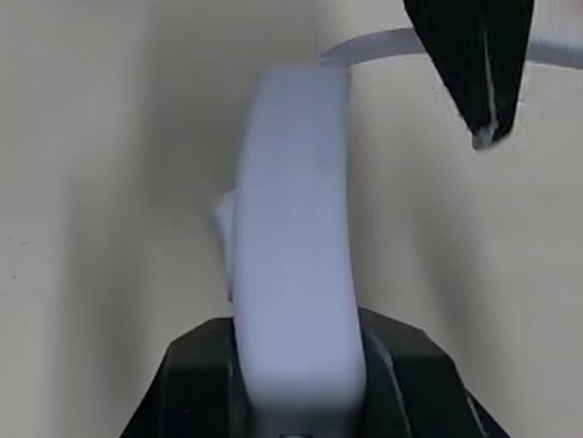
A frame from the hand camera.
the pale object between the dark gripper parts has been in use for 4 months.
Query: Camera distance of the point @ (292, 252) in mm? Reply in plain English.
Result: The distance between the camera and the point @ (292, 252) comes out to 85 millimetres.
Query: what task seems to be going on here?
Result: maybe handling a pale object with a gripper
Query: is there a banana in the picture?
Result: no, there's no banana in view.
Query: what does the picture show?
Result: a blurry, pale rounded object sits close to the camera between dark gripper parts, with a thin light strip behind it and a plain off-white surface in the background.
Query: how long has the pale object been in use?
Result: 4 months
